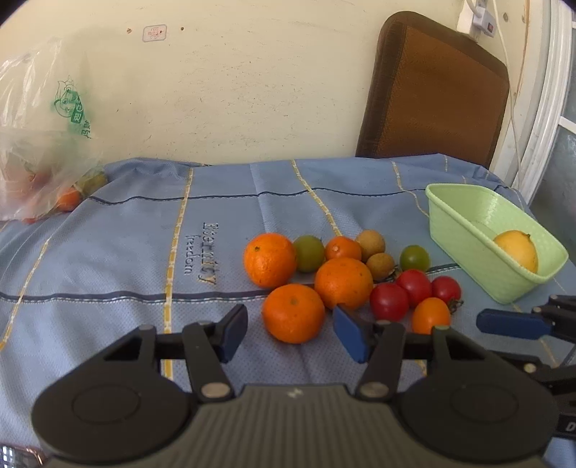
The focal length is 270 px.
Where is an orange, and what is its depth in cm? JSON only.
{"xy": [292, 311], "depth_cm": 15.2}
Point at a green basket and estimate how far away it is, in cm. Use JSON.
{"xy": [467, 238], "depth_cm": 21.9}
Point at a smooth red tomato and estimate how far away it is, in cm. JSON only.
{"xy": [388, 299], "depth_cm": 17.3}
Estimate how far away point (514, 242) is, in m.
0.194
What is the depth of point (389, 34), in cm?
28.1
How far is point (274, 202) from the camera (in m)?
0.306
